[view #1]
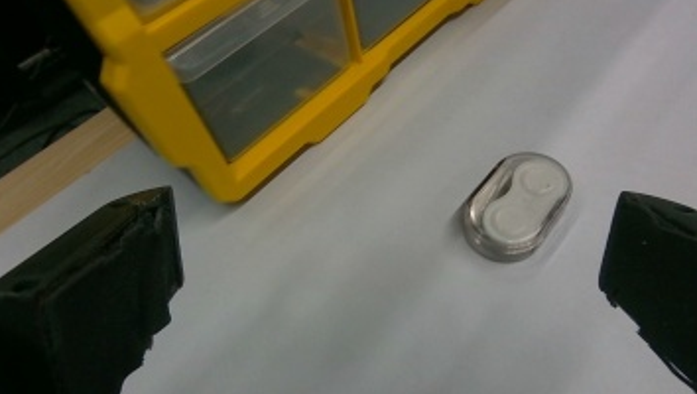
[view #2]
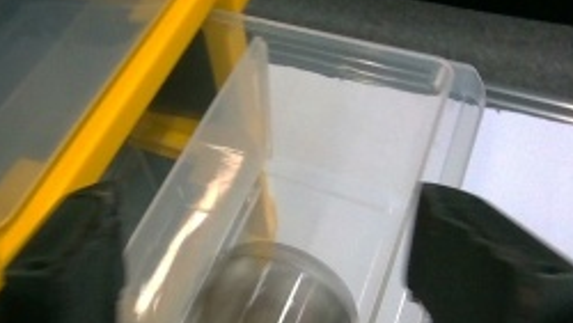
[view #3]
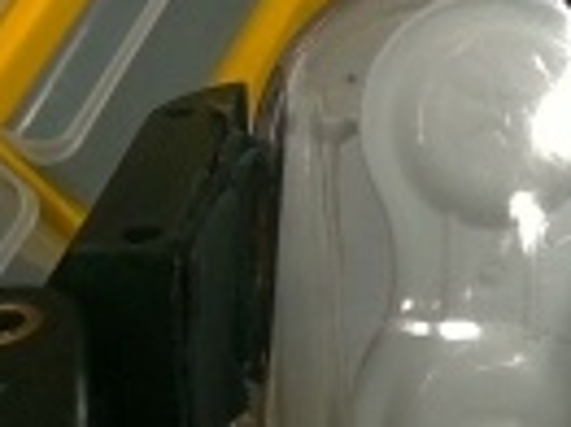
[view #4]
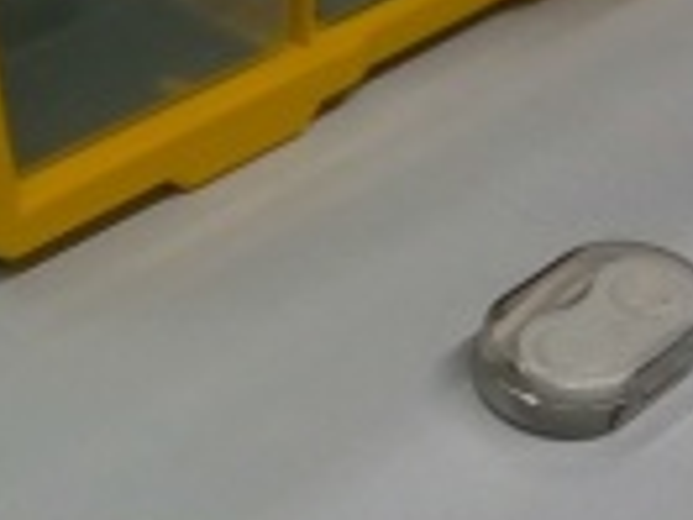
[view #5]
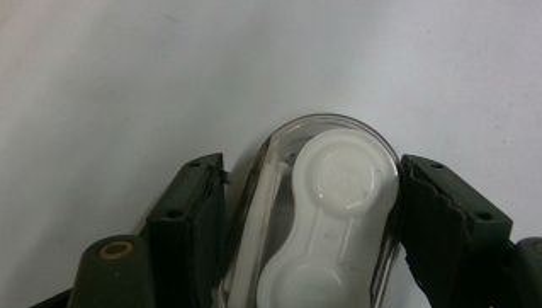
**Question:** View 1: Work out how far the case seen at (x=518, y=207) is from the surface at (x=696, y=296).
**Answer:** 146 mm

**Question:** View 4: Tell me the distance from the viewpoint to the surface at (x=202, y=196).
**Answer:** 363 mm

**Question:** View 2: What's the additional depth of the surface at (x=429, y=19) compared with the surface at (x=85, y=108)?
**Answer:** 1167 mm

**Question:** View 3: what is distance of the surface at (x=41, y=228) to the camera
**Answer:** 225 mm

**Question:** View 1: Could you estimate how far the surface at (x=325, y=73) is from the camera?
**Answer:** 277 mm

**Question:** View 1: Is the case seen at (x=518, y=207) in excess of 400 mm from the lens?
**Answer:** no

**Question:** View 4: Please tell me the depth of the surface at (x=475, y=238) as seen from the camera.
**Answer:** 350 mm

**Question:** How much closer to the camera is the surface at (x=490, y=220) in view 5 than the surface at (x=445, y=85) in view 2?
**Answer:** 106 mm

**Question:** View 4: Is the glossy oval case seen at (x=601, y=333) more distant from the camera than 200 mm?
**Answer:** yes

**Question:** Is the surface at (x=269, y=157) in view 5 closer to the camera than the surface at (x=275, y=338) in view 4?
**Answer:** yes

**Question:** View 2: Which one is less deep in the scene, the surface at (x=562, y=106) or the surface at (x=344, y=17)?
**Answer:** the surface at (x=562, y=106)

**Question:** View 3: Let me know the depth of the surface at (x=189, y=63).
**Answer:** 268 mm

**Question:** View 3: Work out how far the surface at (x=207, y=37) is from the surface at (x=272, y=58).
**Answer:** 26 mm

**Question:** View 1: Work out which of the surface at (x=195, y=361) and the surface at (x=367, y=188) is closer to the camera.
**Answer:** the surface at (x=195, y=361)

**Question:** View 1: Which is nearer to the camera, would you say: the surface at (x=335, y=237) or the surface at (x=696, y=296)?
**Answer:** the surface at (x=696, y=296)

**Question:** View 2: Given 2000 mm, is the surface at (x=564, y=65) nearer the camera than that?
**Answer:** yes

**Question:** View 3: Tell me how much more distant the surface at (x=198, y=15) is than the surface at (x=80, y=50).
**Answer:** 57 mm

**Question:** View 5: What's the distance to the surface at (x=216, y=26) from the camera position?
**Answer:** 120 mm

